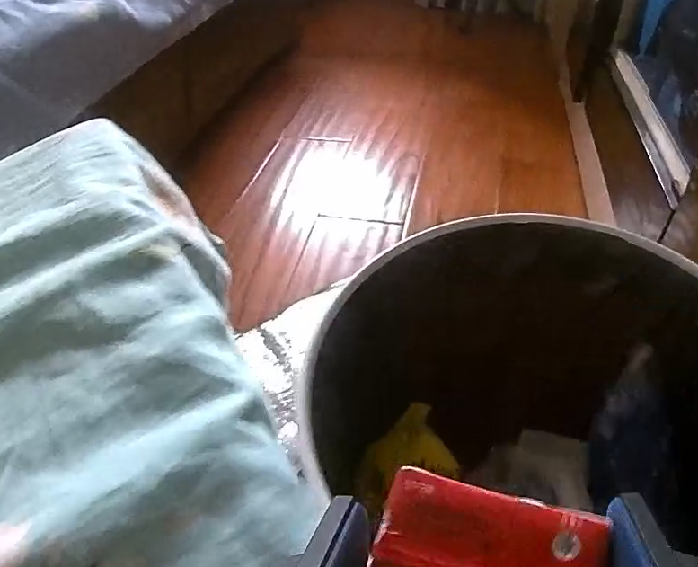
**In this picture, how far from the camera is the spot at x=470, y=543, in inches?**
3.8 inches

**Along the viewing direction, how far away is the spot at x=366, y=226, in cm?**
102.0 centimeters

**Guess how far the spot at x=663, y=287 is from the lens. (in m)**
0.231 meters

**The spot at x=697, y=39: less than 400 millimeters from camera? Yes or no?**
no

